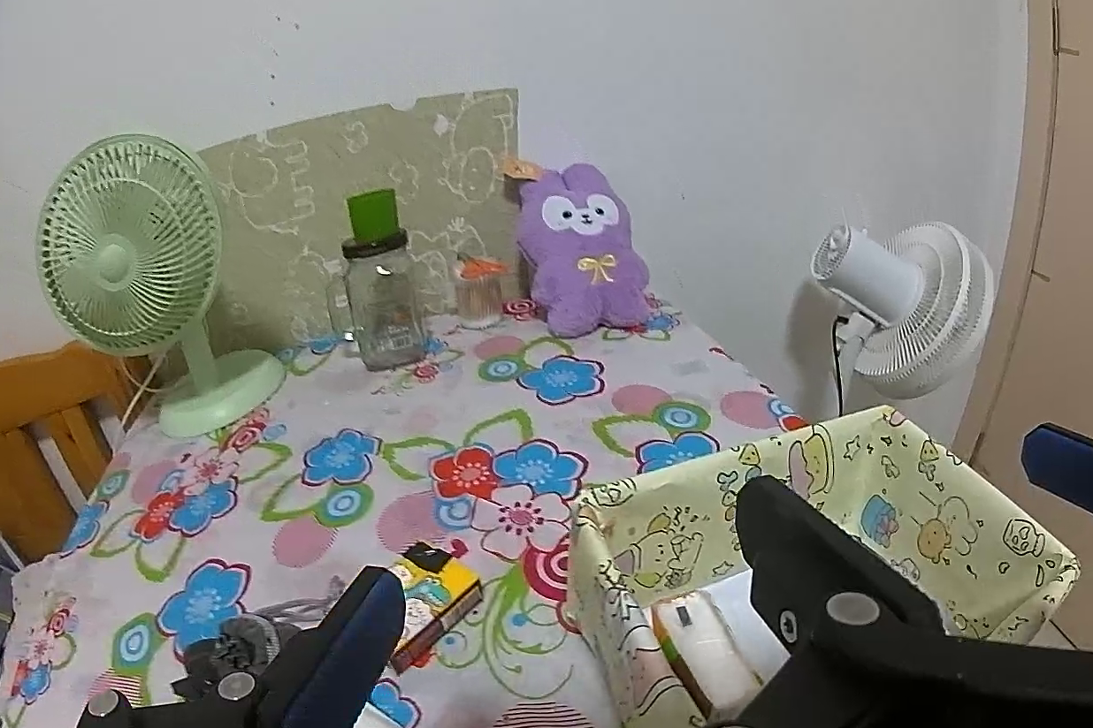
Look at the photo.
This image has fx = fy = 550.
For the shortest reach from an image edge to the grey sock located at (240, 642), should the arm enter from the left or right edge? left
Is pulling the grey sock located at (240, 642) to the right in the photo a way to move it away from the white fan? no
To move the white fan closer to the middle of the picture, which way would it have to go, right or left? left
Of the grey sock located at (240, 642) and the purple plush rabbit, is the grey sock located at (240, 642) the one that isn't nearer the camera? no
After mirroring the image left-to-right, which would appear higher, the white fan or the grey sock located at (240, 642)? the white fan
